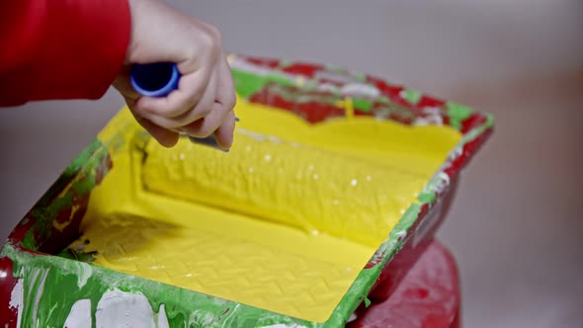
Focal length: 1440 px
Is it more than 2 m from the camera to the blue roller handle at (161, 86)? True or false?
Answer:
false
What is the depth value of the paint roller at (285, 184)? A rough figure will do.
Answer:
The paint roller at (285, 184) sits about 126 cm away.
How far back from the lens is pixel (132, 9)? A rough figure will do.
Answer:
95 cm, roughly.
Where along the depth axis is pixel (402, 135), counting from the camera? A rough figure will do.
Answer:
Pixel (402, 135) sits about 138 cm away.
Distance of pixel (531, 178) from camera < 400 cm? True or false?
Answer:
true
